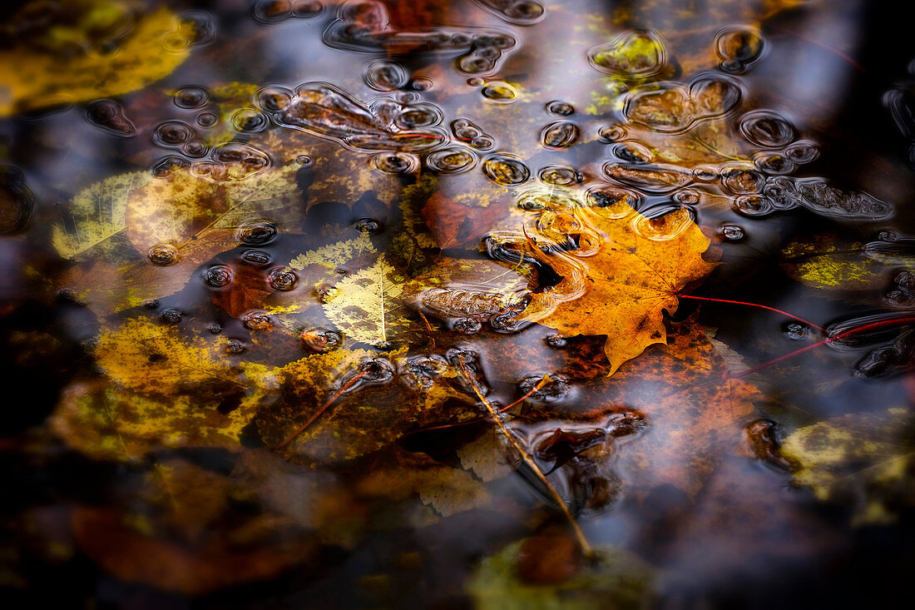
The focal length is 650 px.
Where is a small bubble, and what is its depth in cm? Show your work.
Pixel: (767, 128)
Opposite edges: (740, 121), (796, 136)
Apparent size = √((796 - 740)² + (136 - 121)²) = 58 px
Actual size ≈ 2.8 cm
Distance = focal length · actual size / apparent size = 650 · 2.8 / 58 = 31.4 cm
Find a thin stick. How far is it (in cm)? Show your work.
Pixel: (532, 466)
Opposite edges: (461, 362), (591, 554)
Apparent size = √((591 - 461)² + (554 - 362)²) = 232 px
Actual size ≈ 7.5 cm
Distance = focal length · actual size / apparent size = 650 · 7.5 / 232 = 21.0 cm
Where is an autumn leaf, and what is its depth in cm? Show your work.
Pixel: (620, 279)
Opposite edges: (521, 319), (700, 230)
Apparent size = √((700 - 521)² + (319 - 230)²) = 200 px
Actual size ≈ 7.7 cm
Distance = focal length · actual size / apparent size = 650 · 7.7 / 200 = 25.0 cm
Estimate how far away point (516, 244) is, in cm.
26.5
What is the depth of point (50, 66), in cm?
33.7
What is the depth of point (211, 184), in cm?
28.5
